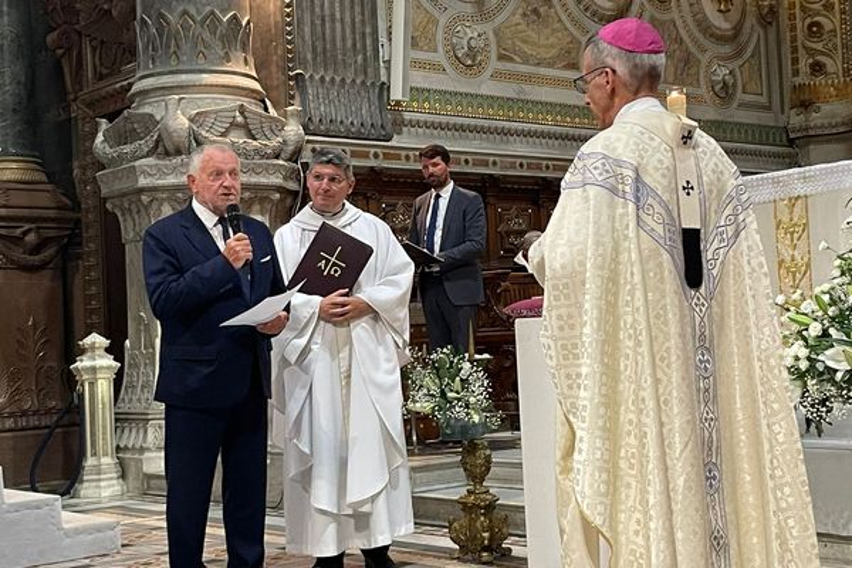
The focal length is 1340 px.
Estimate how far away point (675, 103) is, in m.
4.508
